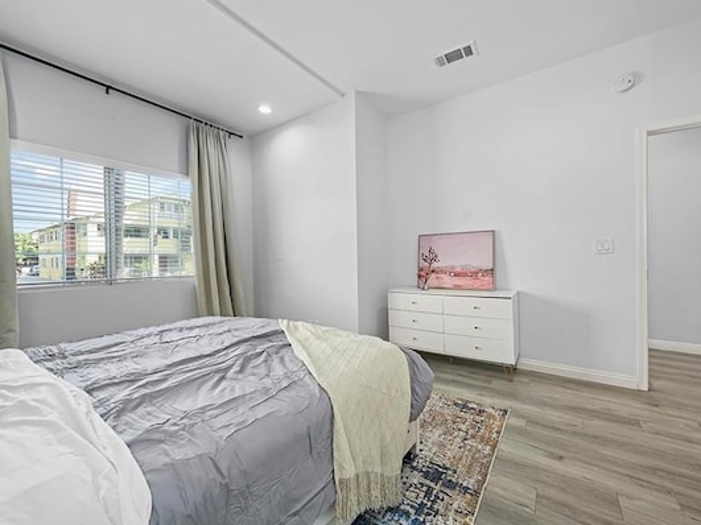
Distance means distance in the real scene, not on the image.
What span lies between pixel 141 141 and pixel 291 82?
161 cm

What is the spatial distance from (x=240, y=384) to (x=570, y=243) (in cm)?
276

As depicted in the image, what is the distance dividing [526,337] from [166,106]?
14.0 feet

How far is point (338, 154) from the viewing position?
10.6ft

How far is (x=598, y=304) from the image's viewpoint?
2.42 metres

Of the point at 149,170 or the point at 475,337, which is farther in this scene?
the point at 149,170

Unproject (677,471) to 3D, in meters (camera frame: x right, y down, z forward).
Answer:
(1.62, 1.03, 1.41)

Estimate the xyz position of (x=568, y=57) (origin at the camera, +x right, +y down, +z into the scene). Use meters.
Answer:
(1.88, -1.76, 2.44)

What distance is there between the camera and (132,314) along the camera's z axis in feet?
10.1

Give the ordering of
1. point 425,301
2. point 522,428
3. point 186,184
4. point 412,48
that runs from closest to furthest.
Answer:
point 522,428
point 412,48
point 425,301
point 186,184

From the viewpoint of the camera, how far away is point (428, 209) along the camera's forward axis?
132 inches

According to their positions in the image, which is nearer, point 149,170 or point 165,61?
point 165,61

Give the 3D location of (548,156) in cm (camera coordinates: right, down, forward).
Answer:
(181, -96, 261)

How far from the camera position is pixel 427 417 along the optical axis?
6.71ft

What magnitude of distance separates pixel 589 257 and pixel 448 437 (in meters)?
1.92

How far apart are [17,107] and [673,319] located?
20.8 feet

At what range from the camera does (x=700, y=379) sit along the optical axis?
2.36 metres

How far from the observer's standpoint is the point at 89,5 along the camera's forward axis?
209 centimetres

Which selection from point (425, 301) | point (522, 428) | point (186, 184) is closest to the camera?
point (522, 428)

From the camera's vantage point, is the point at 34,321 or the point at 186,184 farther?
the point at 186,184

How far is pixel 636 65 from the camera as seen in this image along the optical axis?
2.20m

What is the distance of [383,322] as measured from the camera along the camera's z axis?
3497 mm

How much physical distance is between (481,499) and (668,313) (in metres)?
3.43
